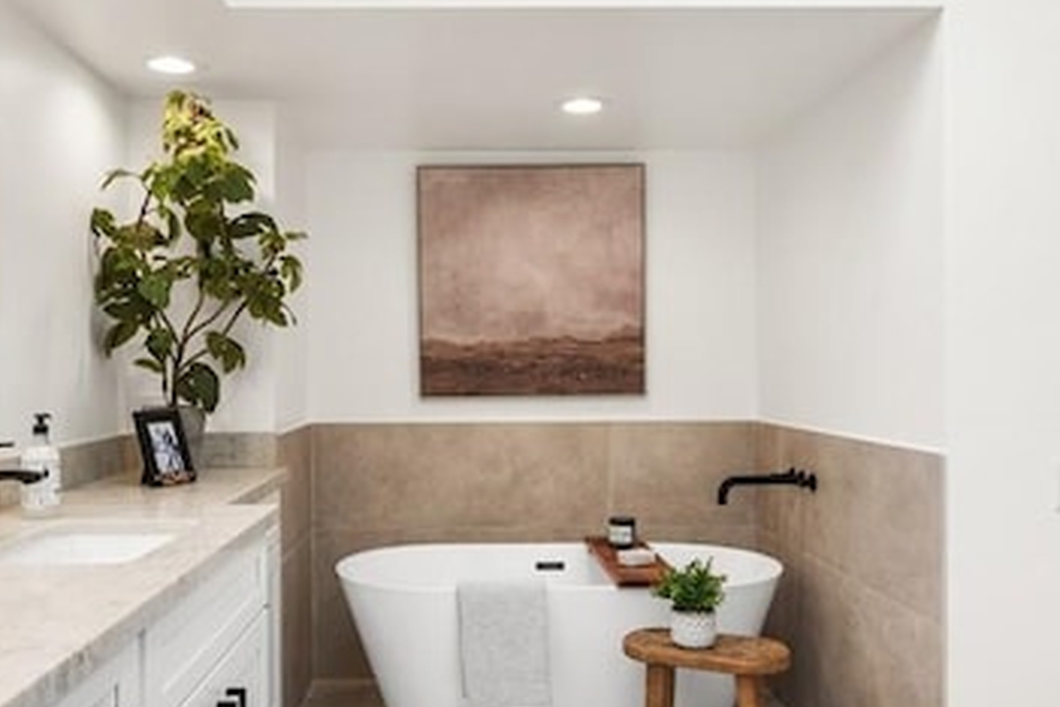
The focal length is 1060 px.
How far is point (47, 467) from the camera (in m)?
2.537
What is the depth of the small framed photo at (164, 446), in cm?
313.3
